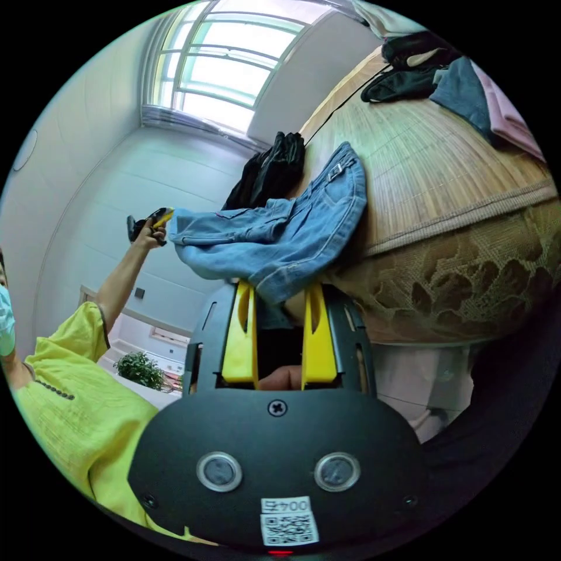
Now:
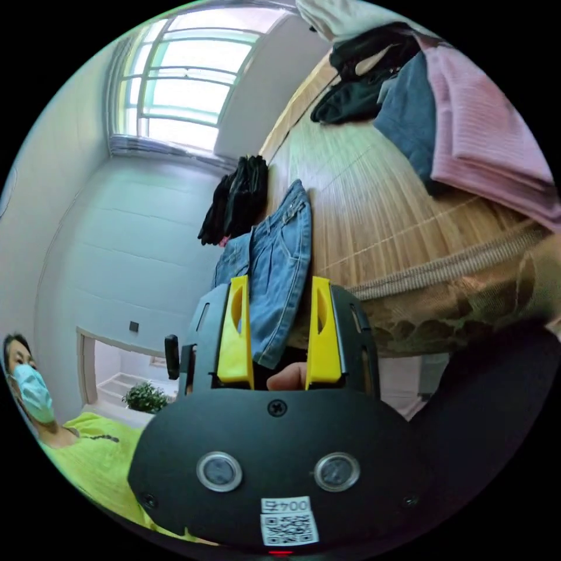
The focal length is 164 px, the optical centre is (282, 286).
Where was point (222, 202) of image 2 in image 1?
[252, 177]
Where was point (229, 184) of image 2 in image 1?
[261, 160]
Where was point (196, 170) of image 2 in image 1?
[226, 149]
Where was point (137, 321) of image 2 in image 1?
[143, 288]
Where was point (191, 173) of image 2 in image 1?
[222, 152]
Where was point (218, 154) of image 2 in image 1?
[251, 136]
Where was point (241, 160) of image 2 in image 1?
[279, 135]
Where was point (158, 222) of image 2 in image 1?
[181, 194]
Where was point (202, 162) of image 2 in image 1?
[234, 142]
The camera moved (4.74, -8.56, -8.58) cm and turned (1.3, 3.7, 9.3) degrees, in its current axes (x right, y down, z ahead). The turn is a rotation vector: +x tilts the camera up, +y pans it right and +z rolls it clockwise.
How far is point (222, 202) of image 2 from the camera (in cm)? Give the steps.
In image 1: (252, 177)
Lens distortion: too large to triangulate
Depth ≈ 108.3 cm
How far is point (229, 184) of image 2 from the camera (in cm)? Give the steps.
In image 1: (261, 160)
Lens distortion: too large to triangulate
Depth ≈ 110.5 cm
